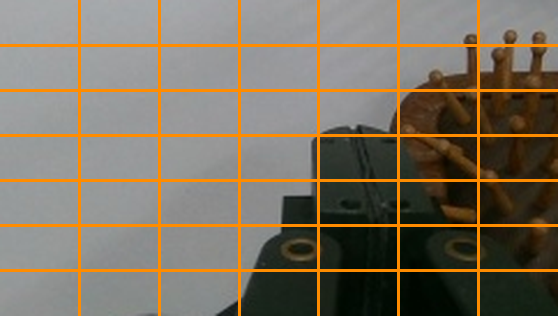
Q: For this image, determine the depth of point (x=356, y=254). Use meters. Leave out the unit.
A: 0.074
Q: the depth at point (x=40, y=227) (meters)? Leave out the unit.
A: 0.129
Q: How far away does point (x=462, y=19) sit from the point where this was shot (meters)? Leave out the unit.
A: 0.151
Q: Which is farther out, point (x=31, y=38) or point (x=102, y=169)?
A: point (x=31, y=38)
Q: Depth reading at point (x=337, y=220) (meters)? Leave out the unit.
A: 0.073
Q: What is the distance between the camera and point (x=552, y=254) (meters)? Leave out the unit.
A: 0.091
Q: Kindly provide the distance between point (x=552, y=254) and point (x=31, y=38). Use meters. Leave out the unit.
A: 0.157
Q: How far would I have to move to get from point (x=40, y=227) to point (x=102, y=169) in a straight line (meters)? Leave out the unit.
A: 0.021
